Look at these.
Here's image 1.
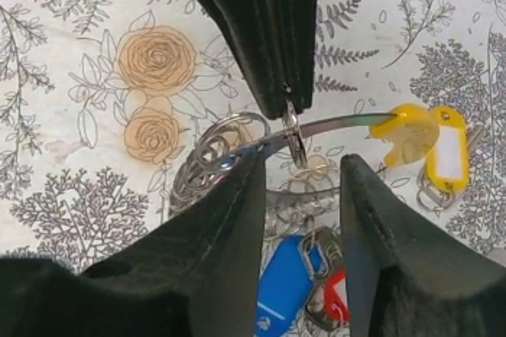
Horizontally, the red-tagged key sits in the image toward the right.
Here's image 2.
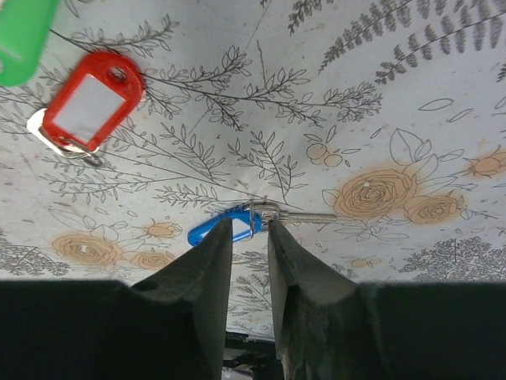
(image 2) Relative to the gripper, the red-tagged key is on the left.
